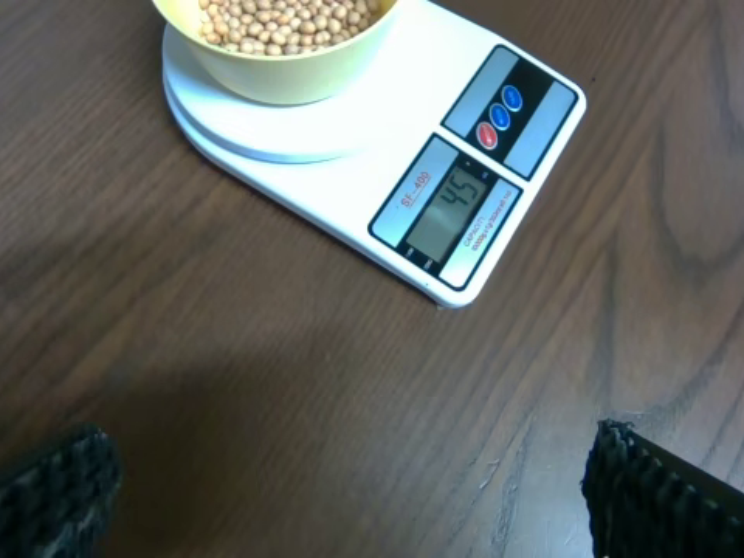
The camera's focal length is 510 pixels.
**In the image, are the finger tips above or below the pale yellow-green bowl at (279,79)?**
below

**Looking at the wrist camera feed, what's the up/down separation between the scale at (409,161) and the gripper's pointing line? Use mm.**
14 mm up

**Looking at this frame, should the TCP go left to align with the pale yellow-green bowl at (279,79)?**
yes

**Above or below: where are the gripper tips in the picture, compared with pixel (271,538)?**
above

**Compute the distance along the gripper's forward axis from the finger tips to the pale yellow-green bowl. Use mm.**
161 mm

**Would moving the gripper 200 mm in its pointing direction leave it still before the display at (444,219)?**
no

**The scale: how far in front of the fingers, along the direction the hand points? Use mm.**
184 mm

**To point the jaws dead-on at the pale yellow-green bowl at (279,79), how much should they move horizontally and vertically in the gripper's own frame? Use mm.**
32 mm left, 54 mm up

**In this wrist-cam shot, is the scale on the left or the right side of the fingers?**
right

